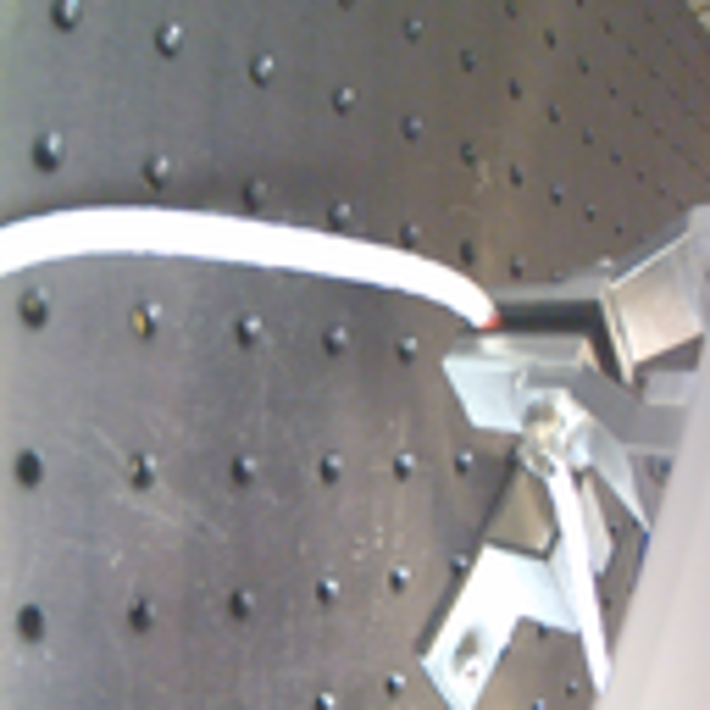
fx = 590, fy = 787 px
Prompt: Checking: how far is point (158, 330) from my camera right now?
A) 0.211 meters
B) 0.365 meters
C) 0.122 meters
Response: C

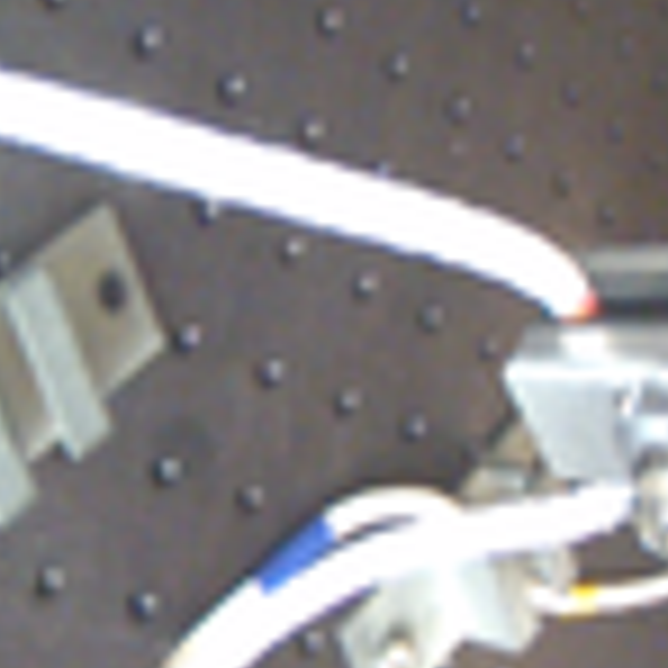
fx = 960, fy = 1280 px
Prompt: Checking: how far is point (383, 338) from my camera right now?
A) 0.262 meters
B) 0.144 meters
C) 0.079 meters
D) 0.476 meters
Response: A

